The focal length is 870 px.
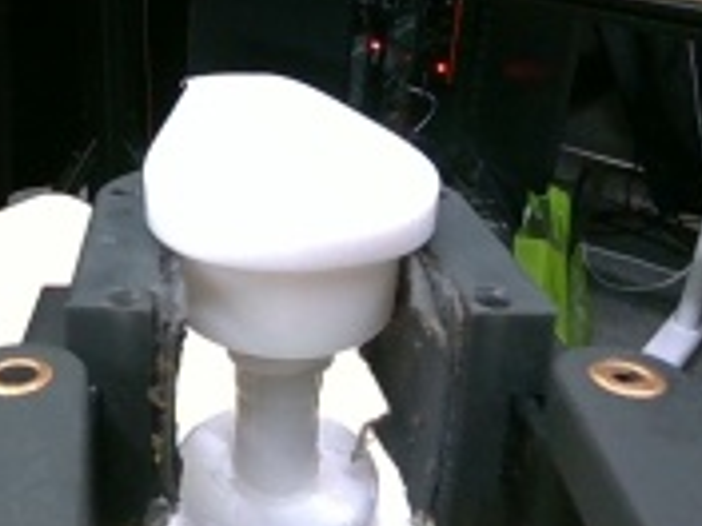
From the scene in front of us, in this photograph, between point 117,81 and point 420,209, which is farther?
point 117,81

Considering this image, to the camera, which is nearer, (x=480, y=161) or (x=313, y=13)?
(x=313, y=13)

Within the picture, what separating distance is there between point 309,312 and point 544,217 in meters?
1.473

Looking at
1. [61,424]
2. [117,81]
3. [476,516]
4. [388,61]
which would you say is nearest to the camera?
[61,424]

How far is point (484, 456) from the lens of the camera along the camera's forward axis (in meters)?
0.084

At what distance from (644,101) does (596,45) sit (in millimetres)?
172

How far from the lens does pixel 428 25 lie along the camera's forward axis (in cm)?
216.1

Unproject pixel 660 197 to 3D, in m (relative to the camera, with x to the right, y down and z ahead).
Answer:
(0.694, -0.157, 2.130)

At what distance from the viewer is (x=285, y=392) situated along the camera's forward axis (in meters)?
0.097

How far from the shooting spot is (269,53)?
172.6cm

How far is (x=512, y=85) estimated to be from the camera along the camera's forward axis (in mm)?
1928

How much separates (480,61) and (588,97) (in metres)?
0.276

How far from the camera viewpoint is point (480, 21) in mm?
2130

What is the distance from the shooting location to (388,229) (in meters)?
0.086

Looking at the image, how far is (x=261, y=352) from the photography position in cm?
8.9

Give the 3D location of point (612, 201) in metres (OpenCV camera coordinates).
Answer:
(0.624, -0.157, 2.251)

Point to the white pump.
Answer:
(293, 189)
